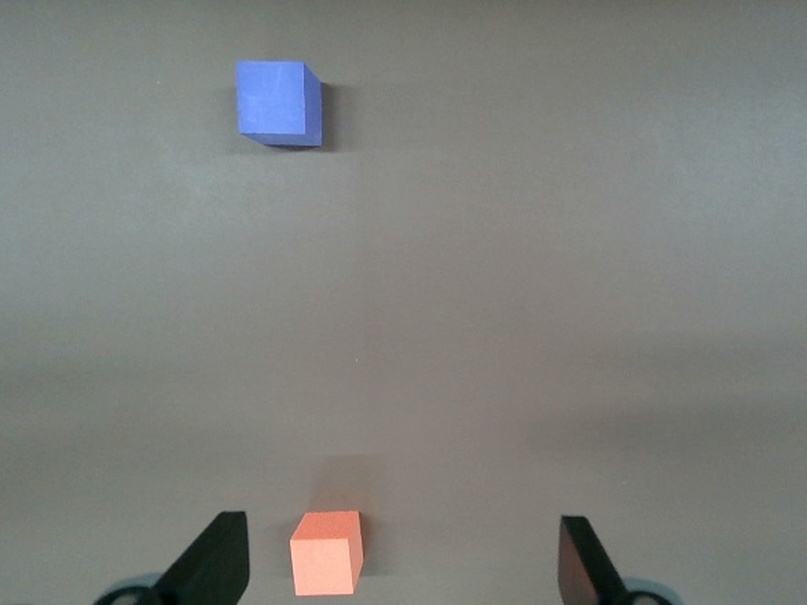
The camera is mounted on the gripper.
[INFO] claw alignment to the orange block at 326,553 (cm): 11 to the left; 21 down
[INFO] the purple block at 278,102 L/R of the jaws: left
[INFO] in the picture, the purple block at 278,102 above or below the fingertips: above
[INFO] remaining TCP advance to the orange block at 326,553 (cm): 36
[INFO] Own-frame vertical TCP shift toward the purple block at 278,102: up
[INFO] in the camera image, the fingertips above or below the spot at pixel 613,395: below
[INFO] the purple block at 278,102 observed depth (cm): 46
